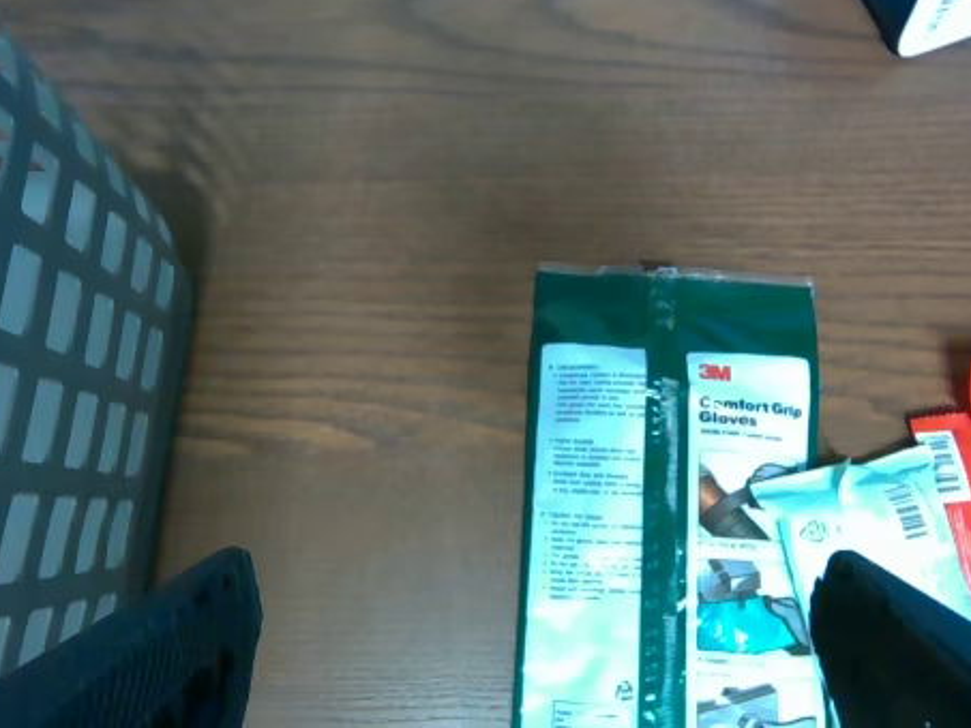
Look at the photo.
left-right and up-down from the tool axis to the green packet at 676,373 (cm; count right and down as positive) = 7.0, 8.7
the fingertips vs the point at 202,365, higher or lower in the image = lower
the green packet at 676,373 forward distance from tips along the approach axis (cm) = 22.2
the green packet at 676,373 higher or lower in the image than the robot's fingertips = higher
